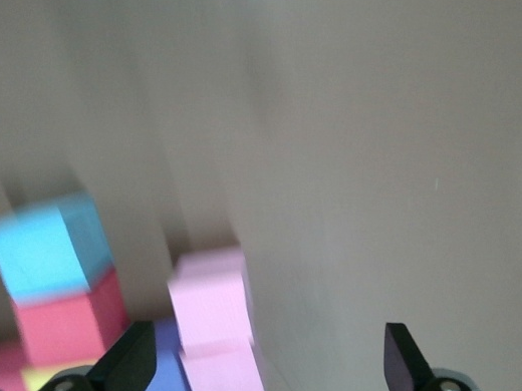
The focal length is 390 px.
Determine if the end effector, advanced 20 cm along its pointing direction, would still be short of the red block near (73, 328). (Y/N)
N
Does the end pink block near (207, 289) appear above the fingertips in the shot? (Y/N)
Y
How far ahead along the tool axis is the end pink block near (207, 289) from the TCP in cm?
Approx. 15.1 cm
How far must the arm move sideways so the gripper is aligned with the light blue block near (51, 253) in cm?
17.7 cm to the left
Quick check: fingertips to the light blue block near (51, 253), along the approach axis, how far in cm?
Approx. 13.4 cm
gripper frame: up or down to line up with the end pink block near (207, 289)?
Down
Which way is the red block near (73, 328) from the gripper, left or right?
Left
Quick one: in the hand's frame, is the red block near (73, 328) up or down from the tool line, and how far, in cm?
5.6 cm down
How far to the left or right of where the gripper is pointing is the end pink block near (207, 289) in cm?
6.1 cm to the left
